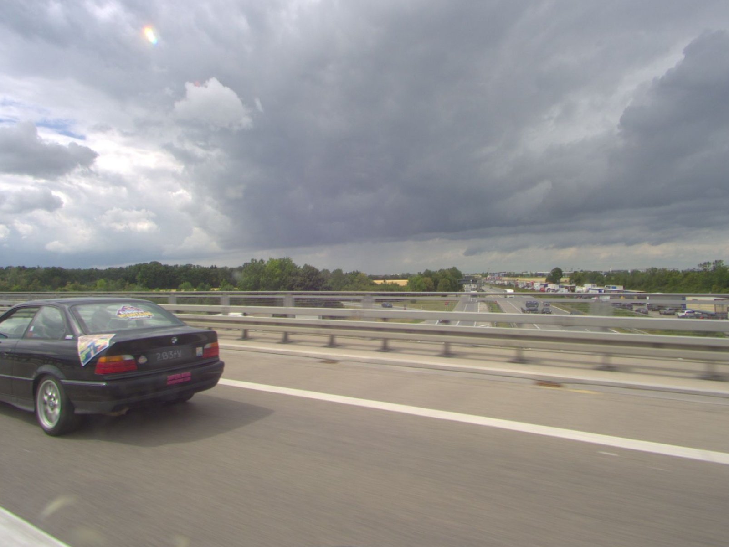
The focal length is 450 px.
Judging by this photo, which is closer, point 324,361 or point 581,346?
point 581,346

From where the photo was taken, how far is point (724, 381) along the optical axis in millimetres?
6559

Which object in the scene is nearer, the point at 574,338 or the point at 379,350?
the point at 574,338

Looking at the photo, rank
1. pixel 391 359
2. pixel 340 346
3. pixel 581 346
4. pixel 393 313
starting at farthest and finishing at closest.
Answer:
pixel 340 346 → pixel 393 313 → pixel 391 359 → pixel 581 346

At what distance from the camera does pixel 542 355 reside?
335 inches

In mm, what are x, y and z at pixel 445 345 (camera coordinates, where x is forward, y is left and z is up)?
(8665, -1542, -1326)

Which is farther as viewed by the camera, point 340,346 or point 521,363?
point 340,346

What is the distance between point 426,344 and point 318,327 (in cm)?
242

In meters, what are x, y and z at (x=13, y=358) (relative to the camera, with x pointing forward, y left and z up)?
(4.70, 3.85, -0.89)

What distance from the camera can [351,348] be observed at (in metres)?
9.56

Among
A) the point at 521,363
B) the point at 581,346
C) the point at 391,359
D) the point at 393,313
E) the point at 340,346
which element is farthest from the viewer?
the point at 340,346

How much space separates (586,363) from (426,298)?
335cm

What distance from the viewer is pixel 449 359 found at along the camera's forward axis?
27.3ft

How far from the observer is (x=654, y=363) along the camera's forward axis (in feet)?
25.3

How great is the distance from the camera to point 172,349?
394 centimetres

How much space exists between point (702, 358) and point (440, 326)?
4492mm

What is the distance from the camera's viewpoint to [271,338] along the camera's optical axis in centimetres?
1116

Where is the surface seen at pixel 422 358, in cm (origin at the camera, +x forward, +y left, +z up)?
(857, -110, -155)

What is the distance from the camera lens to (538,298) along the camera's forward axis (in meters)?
8.90

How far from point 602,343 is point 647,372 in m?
0.79

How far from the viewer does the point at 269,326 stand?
10495mm

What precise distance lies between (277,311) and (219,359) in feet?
20.2

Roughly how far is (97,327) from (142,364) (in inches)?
62.2
